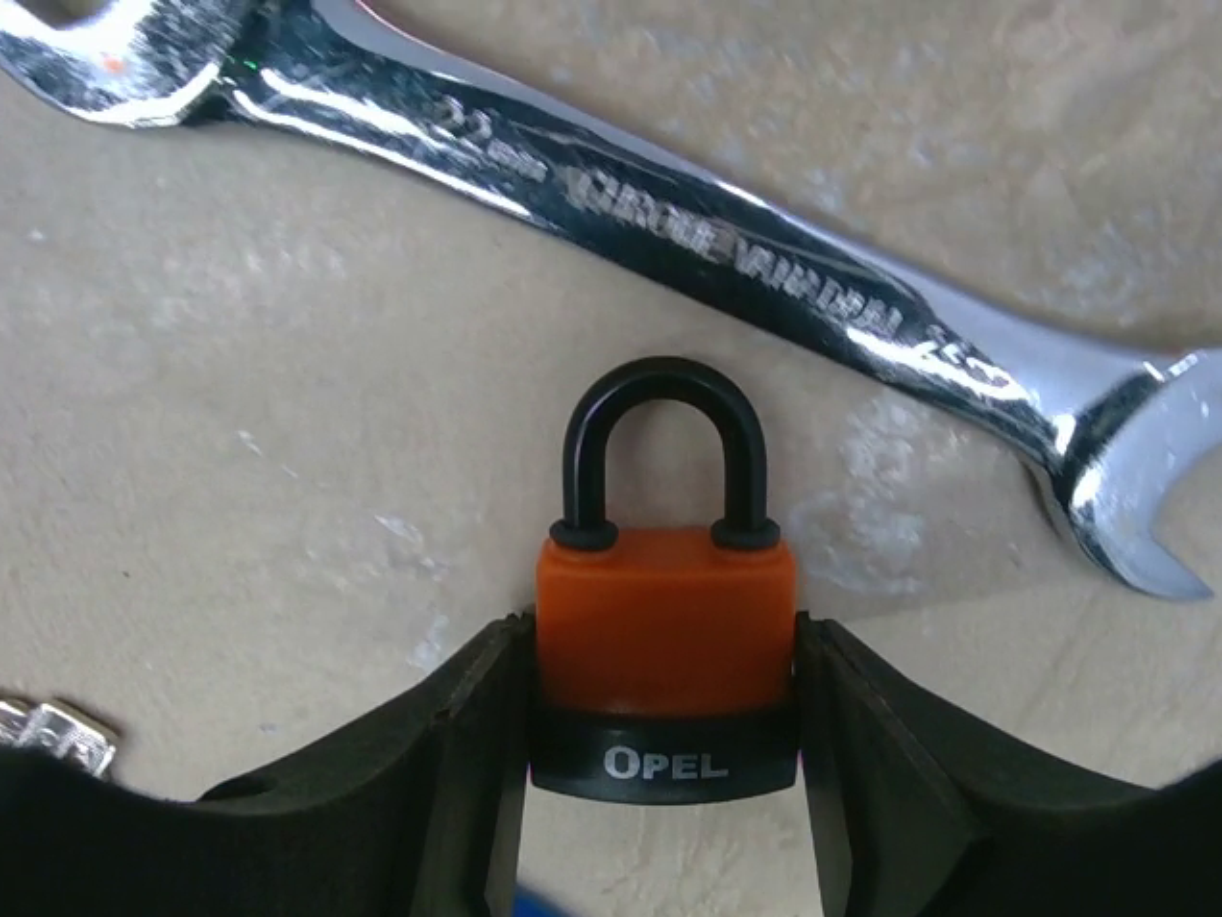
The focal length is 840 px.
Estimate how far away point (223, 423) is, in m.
0.138
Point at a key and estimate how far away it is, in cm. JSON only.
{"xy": [50, 729], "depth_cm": 15.5}
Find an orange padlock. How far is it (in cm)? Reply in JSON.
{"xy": [661, 600], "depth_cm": 12.9}
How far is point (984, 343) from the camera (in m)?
0.132
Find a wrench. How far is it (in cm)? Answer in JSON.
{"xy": [1109, 412], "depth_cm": 13.7}
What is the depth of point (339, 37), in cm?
11.2
